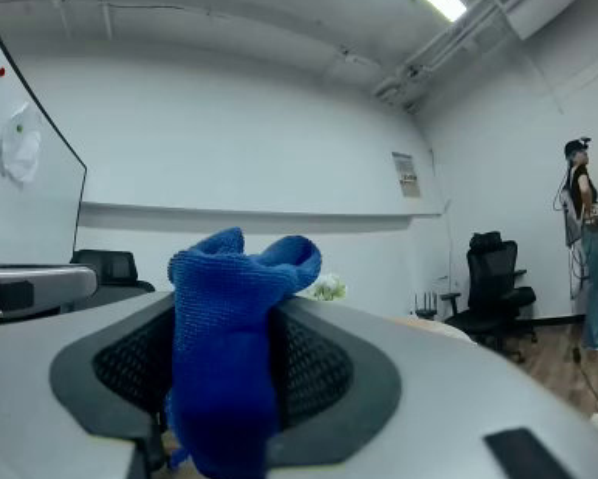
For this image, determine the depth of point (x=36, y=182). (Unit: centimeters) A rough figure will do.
The depth is 54 cm.
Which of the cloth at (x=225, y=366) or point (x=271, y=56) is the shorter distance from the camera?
It's the cloth at (x=225, y=366).
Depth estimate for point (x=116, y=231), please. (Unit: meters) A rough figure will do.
The camera is 1.30 m from point (x=116, y=231).
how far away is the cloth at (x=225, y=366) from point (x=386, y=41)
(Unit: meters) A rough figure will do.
Roughly 3.18 m.
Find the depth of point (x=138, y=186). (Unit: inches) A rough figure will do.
I'd say 50 in.
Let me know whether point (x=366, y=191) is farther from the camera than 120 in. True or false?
false
